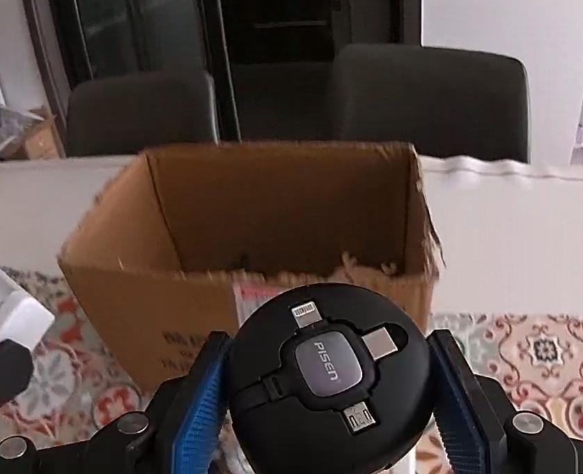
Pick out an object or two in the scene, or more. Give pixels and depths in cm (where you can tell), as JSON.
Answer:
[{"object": "round black PISEN cable reel", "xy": [330, 385]}, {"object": "white table", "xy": [567, 224], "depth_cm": 44.9}, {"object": "open box", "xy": [253, 231], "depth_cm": 39.0}]

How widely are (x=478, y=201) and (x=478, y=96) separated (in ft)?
0.95

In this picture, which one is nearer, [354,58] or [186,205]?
[186,205]

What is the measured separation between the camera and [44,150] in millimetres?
1726

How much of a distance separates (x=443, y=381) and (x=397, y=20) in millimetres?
1463

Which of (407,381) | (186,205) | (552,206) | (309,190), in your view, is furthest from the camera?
(552,206)

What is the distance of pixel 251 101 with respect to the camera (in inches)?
111.14

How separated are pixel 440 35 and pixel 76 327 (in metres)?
1.29

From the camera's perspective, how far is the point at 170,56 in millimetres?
1583

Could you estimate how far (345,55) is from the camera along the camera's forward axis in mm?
741

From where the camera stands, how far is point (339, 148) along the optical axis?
12.72 inches

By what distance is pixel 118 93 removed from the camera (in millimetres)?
748

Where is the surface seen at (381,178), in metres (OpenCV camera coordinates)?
(0.070, -0.046, 0.330)

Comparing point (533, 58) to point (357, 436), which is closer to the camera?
point (357, 436)

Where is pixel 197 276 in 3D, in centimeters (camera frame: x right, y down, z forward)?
(-5.1, 2.1, 23.0)

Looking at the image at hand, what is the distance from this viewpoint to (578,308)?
1.148 ft

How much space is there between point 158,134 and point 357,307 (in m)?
0.71

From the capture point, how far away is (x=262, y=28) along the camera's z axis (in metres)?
3.12
